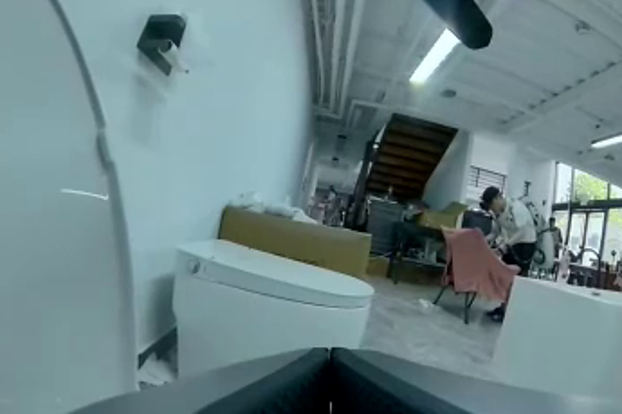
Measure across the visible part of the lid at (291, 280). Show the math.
True span ≈ 65.2 cm
Opposite edges: (178, 249), (368, 302)
Span in pixels = sqrt((368 - 178)^2 + (302 - 249)^2) = 197 px
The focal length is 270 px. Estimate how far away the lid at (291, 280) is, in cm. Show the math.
Distance from the camera = focal length * true span / span in pixels = 270 * 65.2 / 197 = 89.4 cm
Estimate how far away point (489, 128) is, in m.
4.12
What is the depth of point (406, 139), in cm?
453.6
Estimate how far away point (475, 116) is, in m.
4.10
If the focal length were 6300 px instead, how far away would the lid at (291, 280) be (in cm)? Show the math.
Distance from the camera = focal length * true span / span in pixels = 6300 * 65.2 / 197 = 2085.1 cm
